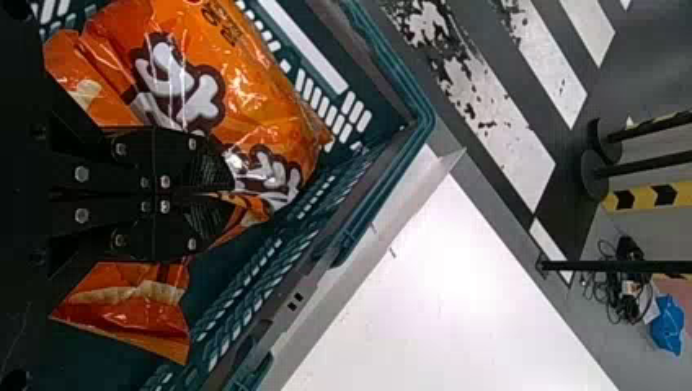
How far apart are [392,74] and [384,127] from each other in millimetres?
50

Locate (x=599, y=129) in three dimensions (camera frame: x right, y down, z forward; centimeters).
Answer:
(166.9, -42.5, 230.8)

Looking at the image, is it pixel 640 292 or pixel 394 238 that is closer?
pixel 394 238

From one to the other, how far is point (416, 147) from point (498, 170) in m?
1.662

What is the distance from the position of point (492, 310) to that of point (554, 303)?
1654mm

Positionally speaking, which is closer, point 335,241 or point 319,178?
point 335,241

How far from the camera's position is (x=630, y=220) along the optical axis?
2.154 m

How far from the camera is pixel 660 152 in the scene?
223.1 centimetres

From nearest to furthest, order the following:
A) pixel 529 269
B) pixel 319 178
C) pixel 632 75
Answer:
pixel 319 178 < pixel 529 269 < pixel 632 75

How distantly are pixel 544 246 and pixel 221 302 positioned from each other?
6.330ft

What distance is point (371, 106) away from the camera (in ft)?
0.826

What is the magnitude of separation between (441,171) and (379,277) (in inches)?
5.73

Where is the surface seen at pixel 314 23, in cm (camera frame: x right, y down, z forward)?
(-2.0, -10.9, 22.4)

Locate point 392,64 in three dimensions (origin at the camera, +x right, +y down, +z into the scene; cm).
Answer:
(2.8, -7.9, 21.6)

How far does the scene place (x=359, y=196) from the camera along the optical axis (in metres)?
0.209

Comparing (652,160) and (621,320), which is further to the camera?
(621,320)

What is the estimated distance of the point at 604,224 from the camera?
216.3cm

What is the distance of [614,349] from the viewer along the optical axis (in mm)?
2021

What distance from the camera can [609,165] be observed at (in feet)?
7.488

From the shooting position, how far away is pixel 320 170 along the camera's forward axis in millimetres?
339

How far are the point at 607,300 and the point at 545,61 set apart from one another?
147.6 cm

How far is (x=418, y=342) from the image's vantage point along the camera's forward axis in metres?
0.396

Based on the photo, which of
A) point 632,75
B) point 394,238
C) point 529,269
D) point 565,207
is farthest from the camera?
point 632,75
